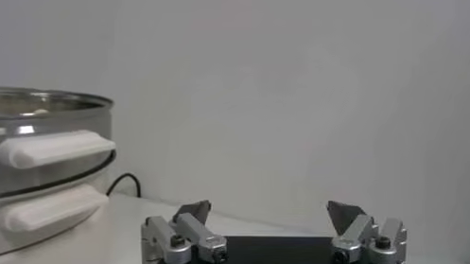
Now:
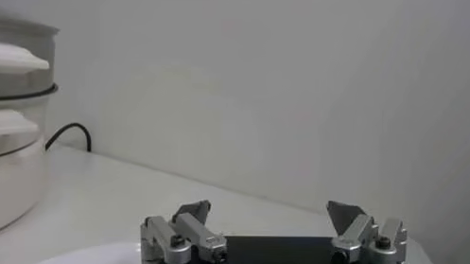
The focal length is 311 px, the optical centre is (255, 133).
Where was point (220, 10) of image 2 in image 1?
[252, 59]
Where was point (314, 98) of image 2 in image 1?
[349, 135]
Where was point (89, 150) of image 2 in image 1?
[139, 196]
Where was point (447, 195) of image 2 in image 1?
out of view
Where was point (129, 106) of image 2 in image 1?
[173, 153]
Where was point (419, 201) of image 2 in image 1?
[468, 229]
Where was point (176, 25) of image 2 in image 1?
[212, 76]
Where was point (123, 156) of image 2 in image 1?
[171, 200]
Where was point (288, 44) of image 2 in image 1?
[320, 85]
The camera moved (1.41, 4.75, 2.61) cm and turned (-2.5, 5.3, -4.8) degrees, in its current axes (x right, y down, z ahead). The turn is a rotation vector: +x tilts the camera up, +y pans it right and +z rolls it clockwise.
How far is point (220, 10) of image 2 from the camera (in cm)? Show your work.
Match in image 1: (252, 59)
Lens distortion: small
Corrected for the turn = (252, 59) rotated by (2.5, -5.3, 4.8) degrees = (230, 43)
Shift in y = 43 - 10 = 33 px
Pixels from centre = 43 - 133 = -90 px
Depth = (focal length * move down - pixels from centre * move ahead) / shift = (311 * 4.75 - (-90) * 2.61) / 33 = (1477.25 - (-234.9)) / 33 = 1712.15 / 33 = 51.9 cm
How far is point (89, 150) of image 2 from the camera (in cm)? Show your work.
Match in image 1: (139, 196)
Lens distortion: small
Corrected for the turn = (139, 196) rotated by (2.5, -5.3, 4.8) degrees = (101, 173)
Shift in y = 173 - 150 = 23 px
Pixels from centre = 173 - 133 = 40 px
Depth = (focal length * move down - pixels from centre * move ahead) / shift = (311 * 4.75 - 40 * 2.61) / 23 = (1477.25 - 104.4) / 23 = 1372.85 / 23 = 59.7 cm
